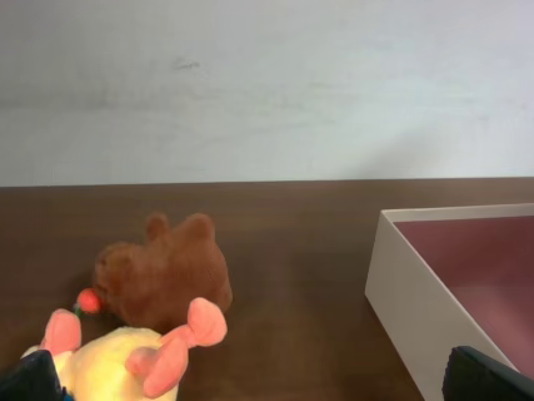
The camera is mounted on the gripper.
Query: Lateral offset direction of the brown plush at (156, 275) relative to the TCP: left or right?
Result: left
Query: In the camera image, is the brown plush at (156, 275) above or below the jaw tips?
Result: above
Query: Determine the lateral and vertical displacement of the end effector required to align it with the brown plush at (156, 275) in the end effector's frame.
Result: left by 7.9 cm, down by 10.5 cm
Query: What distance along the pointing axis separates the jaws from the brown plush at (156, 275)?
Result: 20.2 cm
